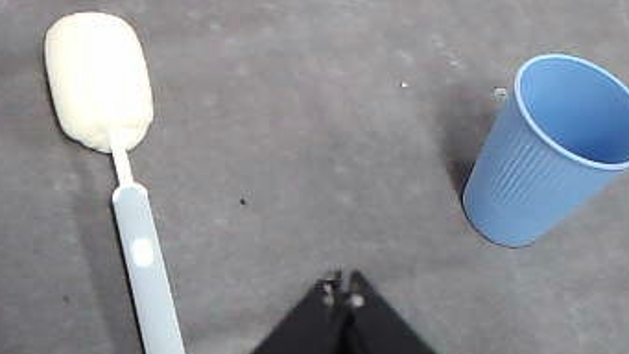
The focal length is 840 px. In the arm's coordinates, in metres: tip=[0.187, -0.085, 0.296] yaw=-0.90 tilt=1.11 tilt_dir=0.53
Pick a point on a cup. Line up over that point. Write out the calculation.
Cup: pixel (572, 129)
Where the gripper would land: below the picture
Error right in the picture ≈ 0.208 m
Error up in the picture ≈ 0.273 m
Picture right, in the arm's axes = (cos(yaw), sin(yaw)) = (cos(-0.90), sin(-0.90)) = (0.622, -0.783)
Picture up, in the arm's axes = (-sin(yaw), cos(yaw)) = (0.783, 0.622)
Move = error right × picture right + error up × picture up = 0.208 × (0.622, -0.783) + 0.273 × (0.783, 0.622) = (0.343, 0.007) m
Goal = tip + move = (0.187, -0.085) + (0.343, 0.007) = (0.530, -0.078) m
Length of the move = √(0.343² + 0.007²) = 0.343 m
Already lined up (within 0.02 m)? 0.343 ≥ 0.02, so no
